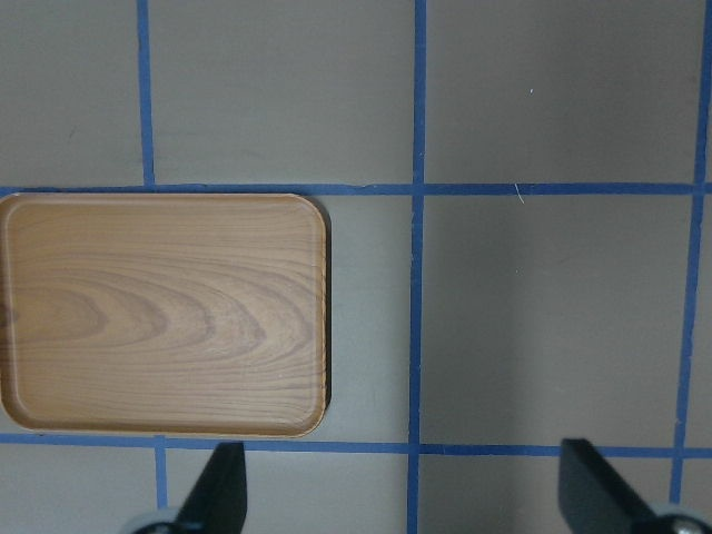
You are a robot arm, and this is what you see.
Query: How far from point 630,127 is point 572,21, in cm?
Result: 10.2 centimetres
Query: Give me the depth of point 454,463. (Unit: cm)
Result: 47.9 centimetres
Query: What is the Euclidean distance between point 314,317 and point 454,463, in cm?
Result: 18.9 centimetres
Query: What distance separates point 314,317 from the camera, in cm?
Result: 46.9 centimetres
